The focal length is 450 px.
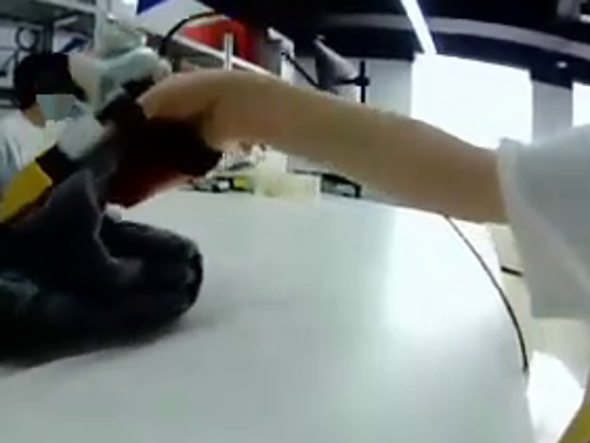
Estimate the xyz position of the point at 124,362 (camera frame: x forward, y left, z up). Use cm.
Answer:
(25.6, 10.6, -8.9)

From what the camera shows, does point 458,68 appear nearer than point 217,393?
No

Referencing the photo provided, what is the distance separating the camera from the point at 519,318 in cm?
51.6

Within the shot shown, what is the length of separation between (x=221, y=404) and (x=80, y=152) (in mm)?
212

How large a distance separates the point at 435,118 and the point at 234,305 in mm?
6044

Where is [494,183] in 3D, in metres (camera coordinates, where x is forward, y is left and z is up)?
(0.371, -0.183, 0.039)

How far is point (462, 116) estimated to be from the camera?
5672 millimetres

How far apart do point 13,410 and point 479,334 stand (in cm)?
42.1

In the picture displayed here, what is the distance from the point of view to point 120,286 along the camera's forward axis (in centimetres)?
27.5

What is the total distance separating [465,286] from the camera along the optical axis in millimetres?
630

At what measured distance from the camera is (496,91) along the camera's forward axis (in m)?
5.433

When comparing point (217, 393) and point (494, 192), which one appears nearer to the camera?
point (217, 393)

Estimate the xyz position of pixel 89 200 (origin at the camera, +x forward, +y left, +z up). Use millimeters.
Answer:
(274, 136, 17)

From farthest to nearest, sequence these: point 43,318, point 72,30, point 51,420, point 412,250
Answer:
point 72,30 > point 412,250 > point 43,318 > point 51,420

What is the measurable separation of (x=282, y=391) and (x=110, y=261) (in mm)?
141

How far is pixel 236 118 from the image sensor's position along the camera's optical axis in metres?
0.360

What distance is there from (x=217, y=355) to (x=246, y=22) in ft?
18.554

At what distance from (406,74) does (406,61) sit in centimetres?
22.2

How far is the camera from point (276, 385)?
0.264 m

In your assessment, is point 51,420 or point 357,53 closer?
point 51,420

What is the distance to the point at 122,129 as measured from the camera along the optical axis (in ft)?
1.048

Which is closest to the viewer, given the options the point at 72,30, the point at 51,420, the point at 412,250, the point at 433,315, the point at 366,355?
the point at 51,420

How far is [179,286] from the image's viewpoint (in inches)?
12.45
